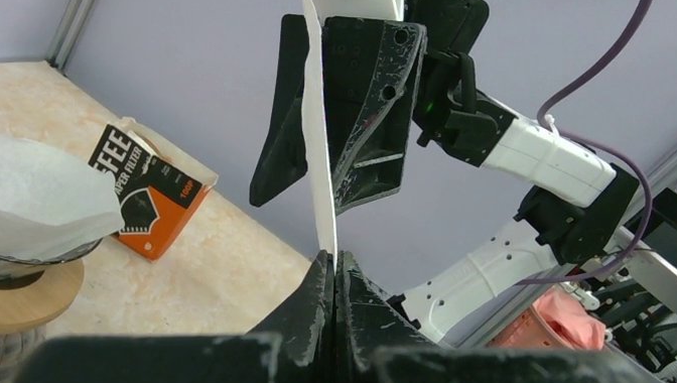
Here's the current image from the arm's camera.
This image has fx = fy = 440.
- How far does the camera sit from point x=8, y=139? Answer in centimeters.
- I'd estimate 31.8 cm.
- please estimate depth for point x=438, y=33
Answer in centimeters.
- Depth: 33.0 cm.
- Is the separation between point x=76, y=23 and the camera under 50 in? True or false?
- True.
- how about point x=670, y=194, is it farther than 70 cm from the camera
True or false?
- True.
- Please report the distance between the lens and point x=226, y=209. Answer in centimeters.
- It's about 79.9 cm away.
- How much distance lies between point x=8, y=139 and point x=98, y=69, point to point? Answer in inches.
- Straight line: 24.9 in.
